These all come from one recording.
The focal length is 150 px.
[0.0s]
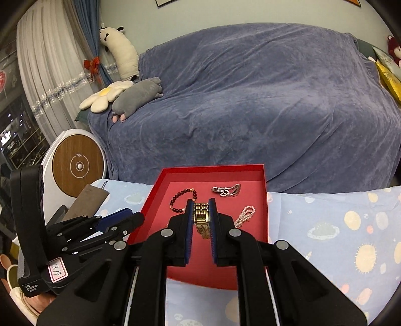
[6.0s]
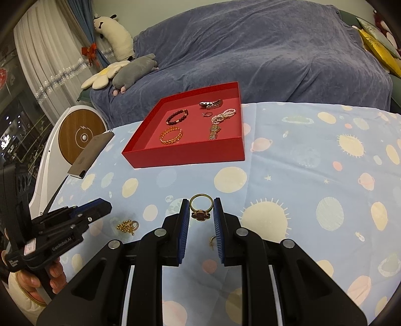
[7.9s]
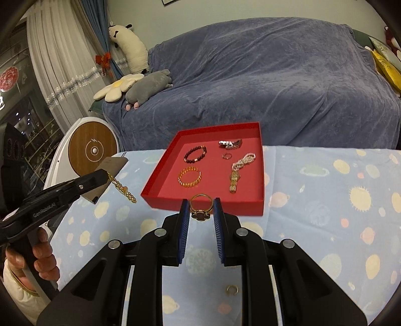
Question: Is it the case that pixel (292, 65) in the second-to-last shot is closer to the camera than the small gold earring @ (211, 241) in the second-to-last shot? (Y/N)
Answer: N.

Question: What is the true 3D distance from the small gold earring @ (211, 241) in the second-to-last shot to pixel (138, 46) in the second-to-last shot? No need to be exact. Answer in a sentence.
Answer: Going straight from the small gold earring @ (211, 241) in the second-to-last shot to pixel (138, 46) in the second-to-last shot covers 1.78 m.

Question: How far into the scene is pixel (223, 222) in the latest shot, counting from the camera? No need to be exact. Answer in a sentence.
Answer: The distance from the camera to pixel (223, 222) in the latest shot is 0.09 m.

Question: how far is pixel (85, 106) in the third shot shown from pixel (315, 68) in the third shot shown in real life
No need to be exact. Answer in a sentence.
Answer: The 3D distance between pixel (315, 68) in the third shot shown and pixel (85, 106) in the third shot shown comes to 1.93 m.

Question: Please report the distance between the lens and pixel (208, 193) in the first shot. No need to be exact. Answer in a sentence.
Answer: The scene depth at pixel (208, 193) in the first shot is 0.34 m.

